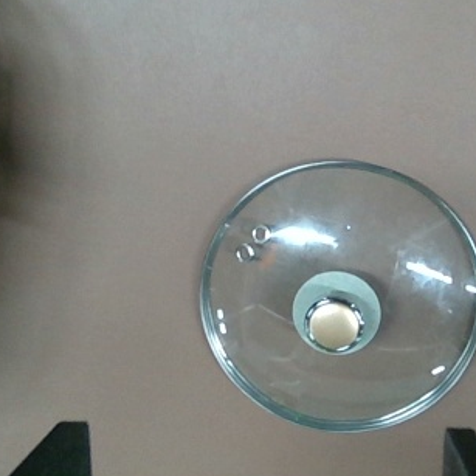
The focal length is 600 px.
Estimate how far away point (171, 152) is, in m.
0.506
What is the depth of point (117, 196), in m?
0.518
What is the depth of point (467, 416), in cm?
53.0
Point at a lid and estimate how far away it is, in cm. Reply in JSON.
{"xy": [343, 284], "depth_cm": 48.3}
